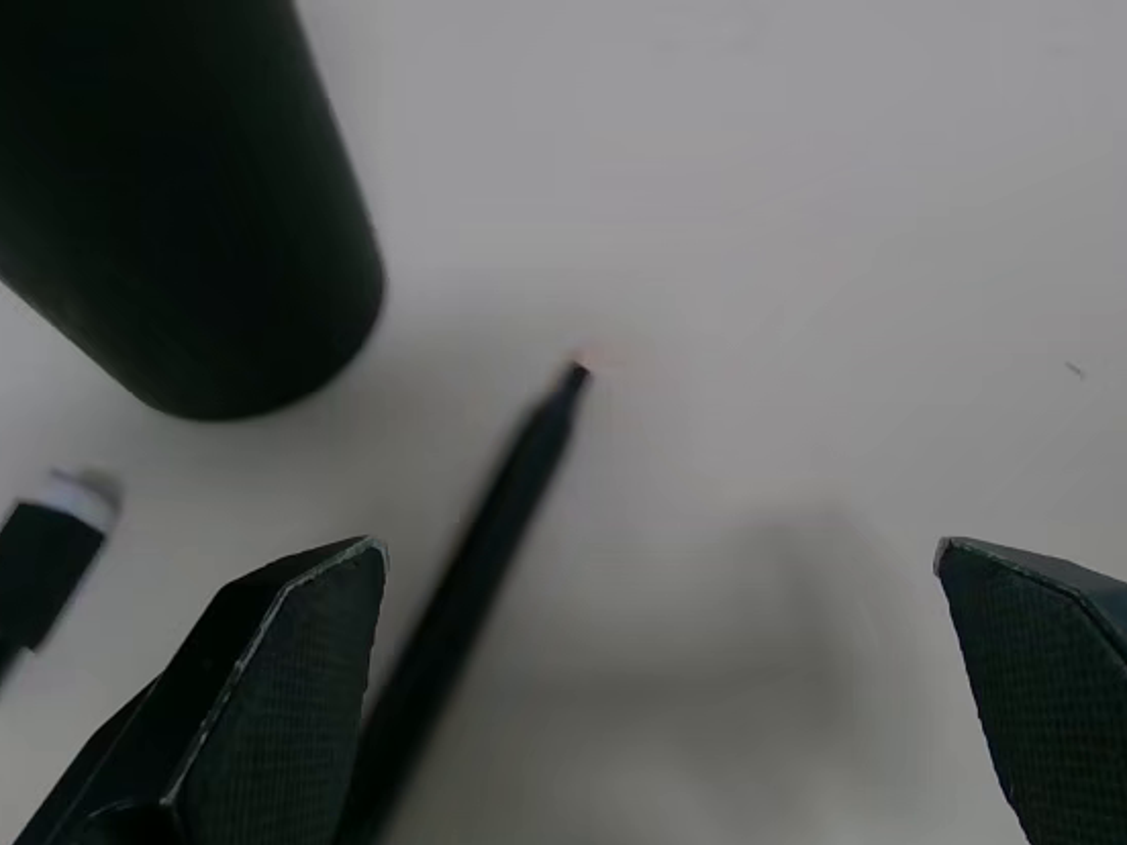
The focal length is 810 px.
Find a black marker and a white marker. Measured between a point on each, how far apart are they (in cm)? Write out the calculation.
Black marker: at (472, 594), depth ≈ 13.8 cm
White marker: at (11, 594), depth ≈ 14.0 cm
Difference across the image ≈ 8.3 cm
Depth difference = 14.0 - 13.8 = 0.2 cm
Distance = sqrt(difference across the image^2 + depth difference^2) = sqrt(8.3^2 + 0.2^2) = 8.3 cm
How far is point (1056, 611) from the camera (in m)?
0.076
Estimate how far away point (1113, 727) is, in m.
0.068
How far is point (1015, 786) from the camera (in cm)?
8.4
